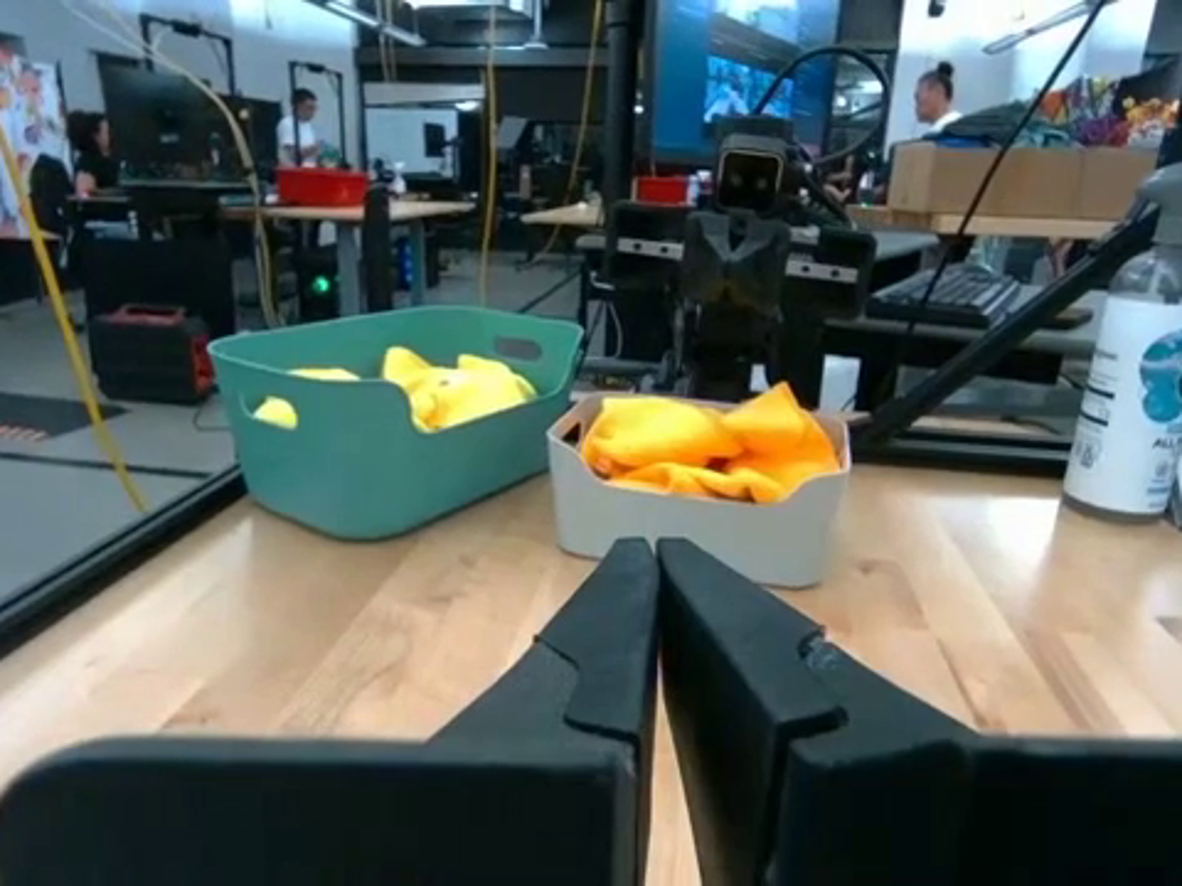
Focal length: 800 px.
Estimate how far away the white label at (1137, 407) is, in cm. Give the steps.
Physical span ≈ 15.8 cm
Opposite edges: (1112, 510), (1163, 305)
Apparent span = √((1163 − 1112)² + (510 − 305)²) = 211 px
Depth = focal length × physical span / apparent span = 800 × 15.8 / 211 = 59.9 cm
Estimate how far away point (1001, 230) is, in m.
2.085
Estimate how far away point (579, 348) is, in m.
0.680
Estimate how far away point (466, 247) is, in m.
5.396
